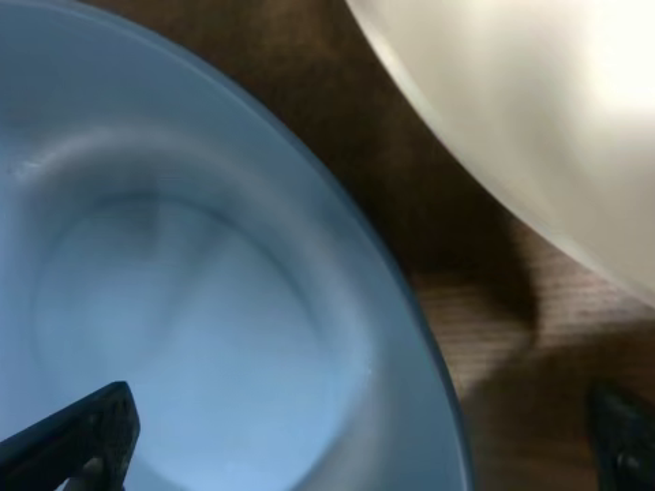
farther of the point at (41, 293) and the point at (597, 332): the point at (41, 293)
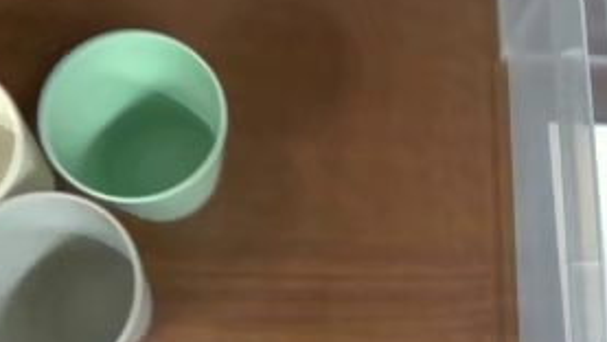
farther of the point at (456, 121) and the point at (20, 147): the point at (456, 121)
